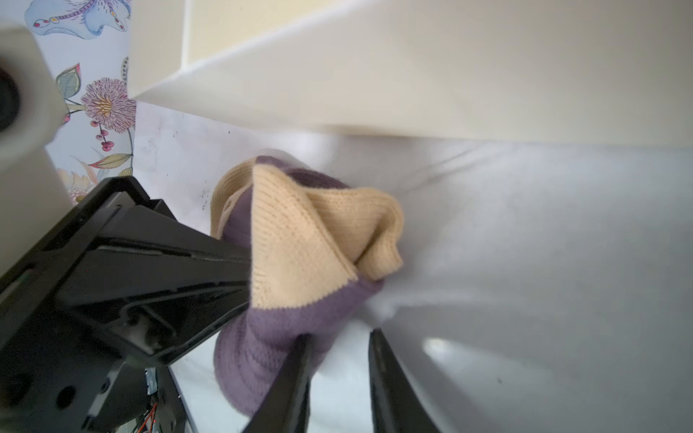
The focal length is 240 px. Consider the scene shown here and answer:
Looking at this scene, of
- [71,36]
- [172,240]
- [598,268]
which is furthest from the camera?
[71,36]

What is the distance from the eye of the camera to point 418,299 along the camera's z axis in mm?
92

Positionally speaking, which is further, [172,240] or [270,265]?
[172,240]

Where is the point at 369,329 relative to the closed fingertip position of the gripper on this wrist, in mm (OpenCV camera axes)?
(15, 0, 12)

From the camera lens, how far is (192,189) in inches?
9.75

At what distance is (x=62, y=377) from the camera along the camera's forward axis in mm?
89

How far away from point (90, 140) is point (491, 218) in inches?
25.99

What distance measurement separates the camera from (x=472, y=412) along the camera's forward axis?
0.262 ft

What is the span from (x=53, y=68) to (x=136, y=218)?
545 millimetres

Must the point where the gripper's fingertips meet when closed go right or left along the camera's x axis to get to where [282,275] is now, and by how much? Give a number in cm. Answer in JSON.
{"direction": "left", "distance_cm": 1.8}

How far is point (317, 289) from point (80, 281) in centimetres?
8.6

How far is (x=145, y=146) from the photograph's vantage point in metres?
0.40

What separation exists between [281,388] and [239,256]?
0.194ft

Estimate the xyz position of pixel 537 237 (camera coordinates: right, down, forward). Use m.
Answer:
(0.056, 0.008, 0.068)

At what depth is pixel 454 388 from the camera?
83 mm

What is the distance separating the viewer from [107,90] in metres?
0.46

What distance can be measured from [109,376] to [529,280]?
0.17 meters

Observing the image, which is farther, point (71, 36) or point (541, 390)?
point (71, 36)

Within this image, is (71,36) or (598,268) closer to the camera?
(598,268)

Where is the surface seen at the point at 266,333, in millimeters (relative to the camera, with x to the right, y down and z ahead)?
(-25, 42, 85)

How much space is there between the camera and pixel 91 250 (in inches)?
3.83

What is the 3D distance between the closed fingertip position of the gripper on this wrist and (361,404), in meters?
0.04

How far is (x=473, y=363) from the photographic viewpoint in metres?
0.08

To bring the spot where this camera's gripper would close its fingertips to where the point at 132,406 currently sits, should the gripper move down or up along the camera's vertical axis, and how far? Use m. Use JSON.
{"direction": "down", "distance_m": 0.174}

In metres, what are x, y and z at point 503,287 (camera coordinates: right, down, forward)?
(0.050, 0.023, 0.074)

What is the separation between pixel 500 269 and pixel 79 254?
15.2 centimetres

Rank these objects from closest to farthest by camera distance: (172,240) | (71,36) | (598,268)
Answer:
(598,268)
(172,240)
(71,36)
